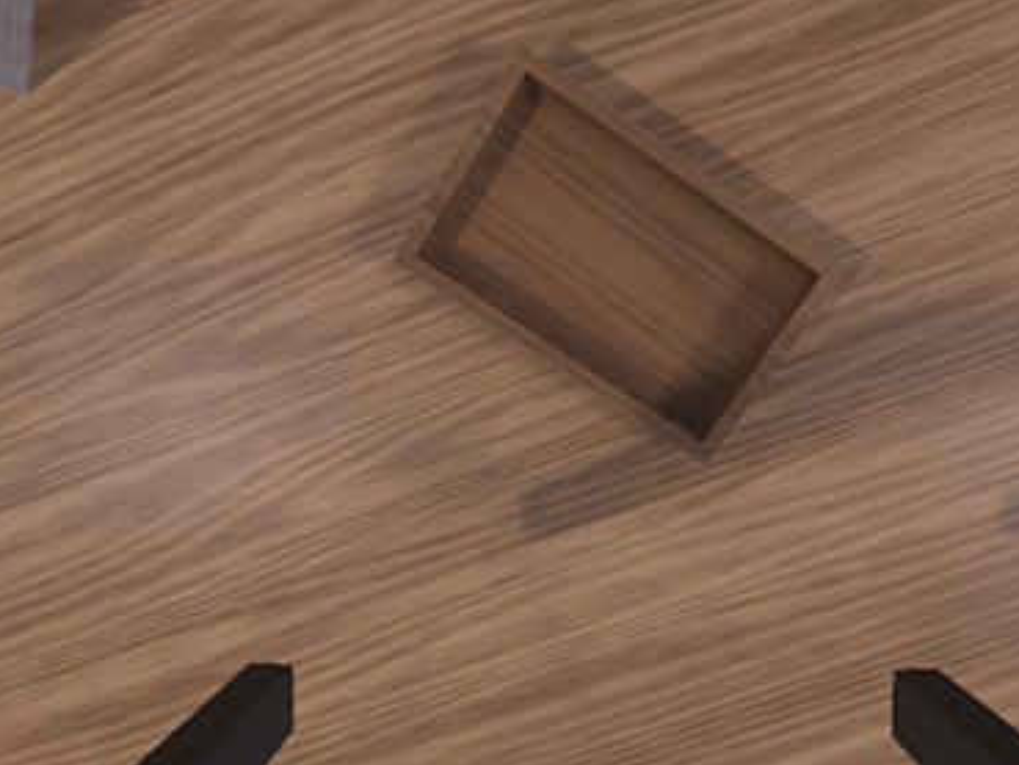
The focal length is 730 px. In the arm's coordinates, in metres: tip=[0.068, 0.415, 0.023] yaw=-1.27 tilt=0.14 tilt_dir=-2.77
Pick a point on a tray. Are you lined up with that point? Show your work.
Tray: at (614, 258)
Going straight down, the gripper lands at: (578, 549)
Offset right in the image ≈ 0.009 m
Offset up in the image ≈ 0.079 m
Image right, in the arm's axes = (cos(yaw), sin(yaw)) = (cos(-1.27), sin(-1.27)) = (0.296, -0.955)
Image up, in the arm's axes = (-sin(yaw), cos(yaw)) = (0.955, 0.296)
Move = offset right × image right + offset up × image up = 0.009 × (0.296, -0.955) + 0.079 × (0.955, 0.296) = (0.078, 0.015) m
New position = tip + move = (0.068, 0.415) + (0.078, 0.015) = (0.146, 0.430) m
Distance to move = √(0.078² + 0.015²) = 0.079 m
Lined up (within 0.02 m)? 0.079 ≥ 0.02, so no
